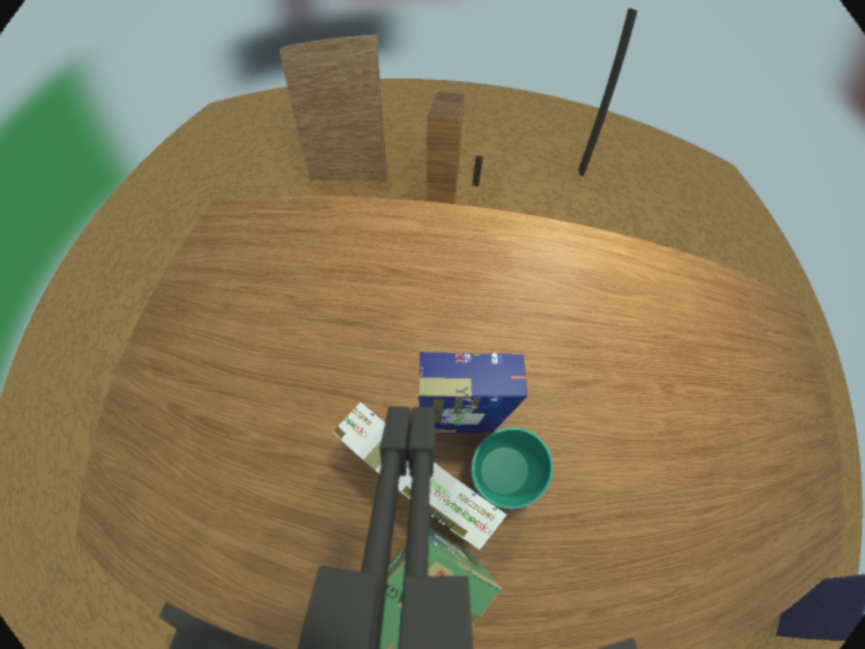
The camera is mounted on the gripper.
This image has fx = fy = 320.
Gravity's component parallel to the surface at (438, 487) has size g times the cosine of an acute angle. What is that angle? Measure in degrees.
approximately 90°

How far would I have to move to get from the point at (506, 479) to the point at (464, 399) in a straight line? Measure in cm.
approximately 18 cm

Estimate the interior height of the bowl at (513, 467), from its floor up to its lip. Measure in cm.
approximately 4 cm

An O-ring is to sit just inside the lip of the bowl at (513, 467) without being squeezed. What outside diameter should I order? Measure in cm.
approximately 9 cm

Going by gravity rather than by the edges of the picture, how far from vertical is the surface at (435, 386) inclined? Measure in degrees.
approximately 90°

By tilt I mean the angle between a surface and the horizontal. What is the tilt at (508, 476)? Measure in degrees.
approximately 0°

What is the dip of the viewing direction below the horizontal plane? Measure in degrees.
approximately 60°

